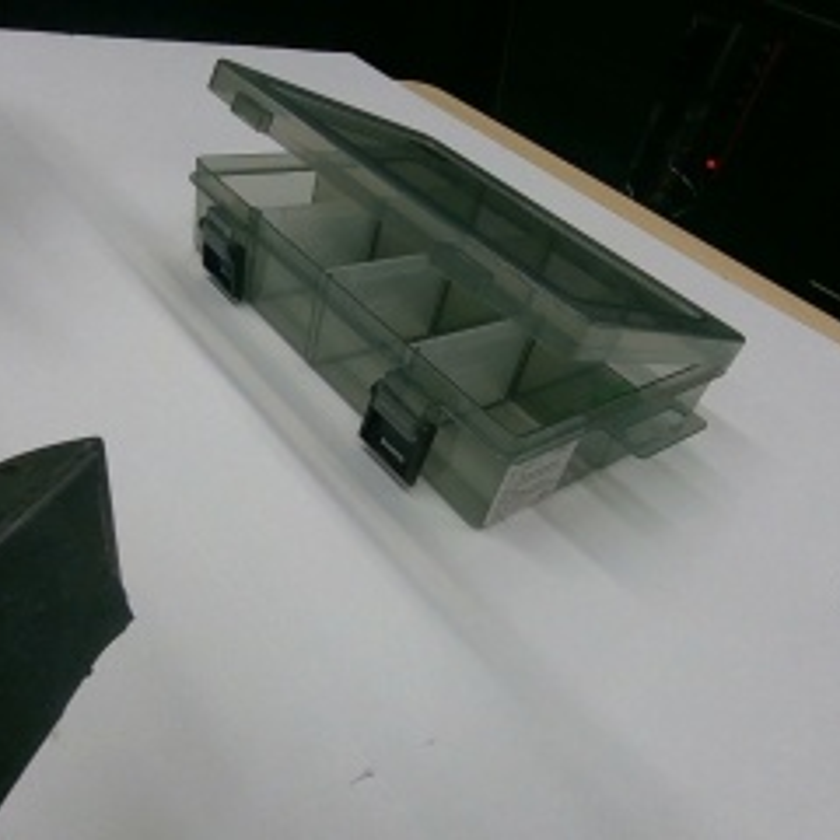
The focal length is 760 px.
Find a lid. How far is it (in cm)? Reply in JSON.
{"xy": [582, 327], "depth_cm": 21.8}
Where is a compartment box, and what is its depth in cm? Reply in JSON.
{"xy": [519, 362], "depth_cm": 28.9}
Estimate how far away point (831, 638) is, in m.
0.245
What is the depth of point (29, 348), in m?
0.260
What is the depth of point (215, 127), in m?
0.455
